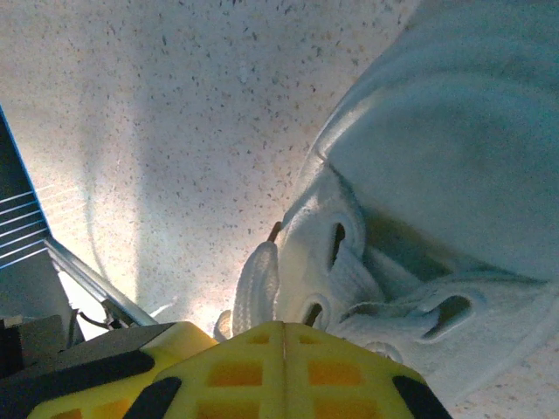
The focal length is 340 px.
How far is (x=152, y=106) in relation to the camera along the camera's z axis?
23.4 centimetres

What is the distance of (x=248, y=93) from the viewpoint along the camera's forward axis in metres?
0.175

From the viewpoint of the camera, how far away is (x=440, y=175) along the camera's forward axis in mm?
81

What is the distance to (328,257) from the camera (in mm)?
115

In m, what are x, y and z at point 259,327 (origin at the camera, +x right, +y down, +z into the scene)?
(-0.005, 0.029, 0.085)

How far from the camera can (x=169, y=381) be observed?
62mm

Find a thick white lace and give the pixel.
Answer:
[255,288]

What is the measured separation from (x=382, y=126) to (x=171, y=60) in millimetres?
162

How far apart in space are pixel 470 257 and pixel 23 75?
456mm

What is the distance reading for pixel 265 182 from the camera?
0.193 metres

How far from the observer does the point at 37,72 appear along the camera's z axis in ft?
1.105

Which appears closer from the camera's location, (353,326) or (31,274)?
(353,326)

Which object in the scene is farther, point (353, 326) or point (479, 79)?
point (353, 326)

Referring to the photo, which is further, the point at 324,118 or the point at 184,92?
the point at 184,92

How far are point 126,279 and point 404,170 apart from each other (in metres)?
0.403

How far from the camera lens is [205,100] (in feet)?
0.650

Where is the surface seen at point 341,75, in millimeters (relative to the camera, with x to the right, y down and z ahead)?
(25, -57, 140)
